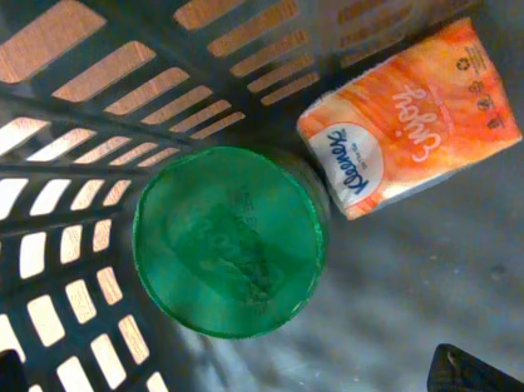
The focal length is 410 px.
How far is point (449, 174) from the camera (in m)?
0.167
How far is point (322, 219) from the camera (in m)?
0.136
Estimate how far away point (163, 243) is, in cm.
14.0
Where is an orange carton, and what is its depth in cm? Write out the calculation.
Location: (418, 119)
Opposite edges: (379, 66), (437, 178)
Size in pixels = √((437 − 379)² + (178 − 66)²) = 126 px
Actual size ≈ 5.2 cm
Distance = focal length × actual size ÷ size in pixels = 410 × 5.2 ÷ 126 = 16.9 cm
